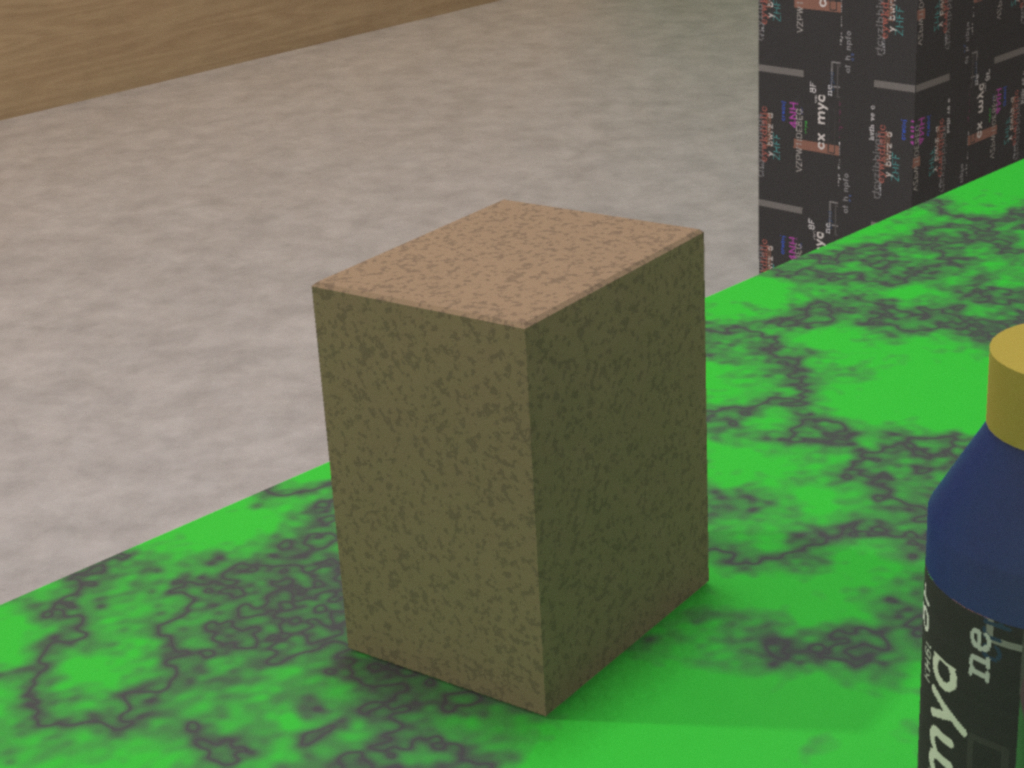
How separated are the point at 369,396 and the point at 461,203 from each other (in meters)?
2.649

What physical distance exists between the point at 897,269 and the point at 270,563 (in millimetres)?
280

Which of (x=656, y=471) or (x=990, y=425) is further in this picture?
(x=656, y=471)

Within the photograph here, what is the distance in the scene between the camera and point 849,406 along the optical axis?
51.9 cm

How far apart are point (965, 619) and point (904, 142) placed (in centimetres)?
169.0

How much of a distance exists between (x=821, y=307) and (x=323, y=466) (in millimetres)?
190

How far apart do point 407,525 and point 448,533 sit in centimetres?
1.1

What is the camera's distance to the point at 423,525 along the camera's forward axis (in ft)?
1.238

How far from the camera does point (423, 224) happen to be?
2904mm

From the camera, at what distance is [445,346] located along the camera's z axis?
0.356 meters

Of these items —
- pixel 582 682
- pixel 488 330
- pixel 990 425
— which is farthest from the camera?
pixel 582 682

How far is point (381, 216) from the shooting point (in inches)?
116.49

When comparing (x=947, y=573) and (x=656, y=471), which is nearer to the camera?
(x=947, y=573)

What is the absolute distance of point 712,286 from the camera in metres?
2.548

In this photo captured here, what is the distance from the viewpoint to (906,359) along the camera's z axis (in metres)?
0.550

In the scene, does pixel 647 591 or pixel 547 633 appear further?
pixel 647 591

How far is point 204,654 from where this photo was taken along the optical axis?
16.05 inches

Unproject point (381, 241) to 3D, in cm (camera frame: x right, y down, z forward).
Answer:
(-20.7, -22.6, 283.1)

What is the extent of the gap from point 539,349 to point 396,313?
1.28 inches

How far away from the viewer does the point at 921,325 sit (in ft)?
1.891

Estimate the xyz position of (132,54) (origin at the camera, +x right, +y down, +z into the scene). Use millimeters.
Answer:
(-842, -731, 3961)

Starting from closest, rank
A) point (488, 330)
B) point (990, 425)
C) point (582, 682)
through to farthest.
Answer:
1. point (990, 425)
2. point (488, 330)
3. point (582, 682)

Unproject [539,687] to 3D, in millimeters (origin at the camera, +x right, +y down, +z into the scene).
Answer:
(6, 63, 373)
